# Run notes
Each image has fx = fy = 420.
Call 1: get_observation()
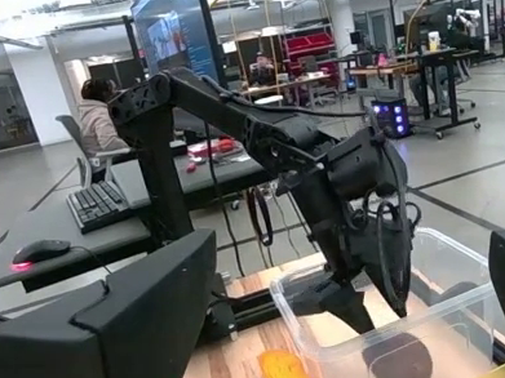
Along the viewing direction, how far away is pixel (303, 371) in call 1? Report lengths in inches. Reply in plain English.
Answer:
That's 21.5 inches.
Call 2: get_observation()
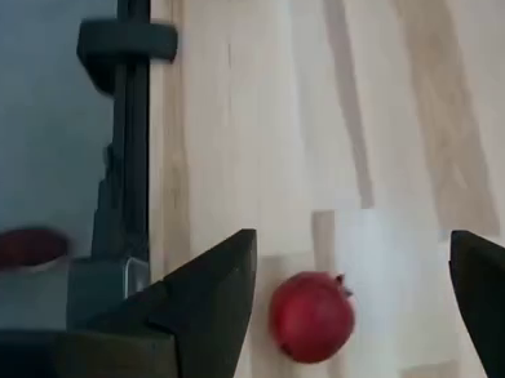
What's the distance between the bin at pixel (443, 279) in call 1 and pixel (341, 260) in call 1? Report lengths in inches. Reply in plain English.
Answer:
They're about 9.1 inches apart.
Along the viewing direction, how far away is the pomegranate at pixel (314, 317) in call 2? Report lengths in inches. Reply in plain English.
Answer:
The depth is 8.4 inches.
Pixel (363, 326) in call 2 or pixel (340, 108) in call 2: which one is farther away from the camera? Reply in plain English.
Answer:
My answer is pixel (340, 108) in call 2.
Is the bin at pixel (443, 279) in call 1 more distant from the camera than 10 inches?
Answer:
Yes.
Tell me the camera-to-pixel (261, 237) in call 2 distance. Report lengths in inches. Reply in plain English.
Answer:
Its depth is about 10.2 inches.
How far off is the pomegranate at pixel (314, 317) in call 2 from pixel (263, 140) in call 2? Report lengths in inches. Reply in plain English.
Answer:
About 4.6 inches.
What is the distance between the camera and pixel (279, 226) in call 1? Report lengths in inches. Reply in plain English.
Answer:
Roughly 126.7 inches.
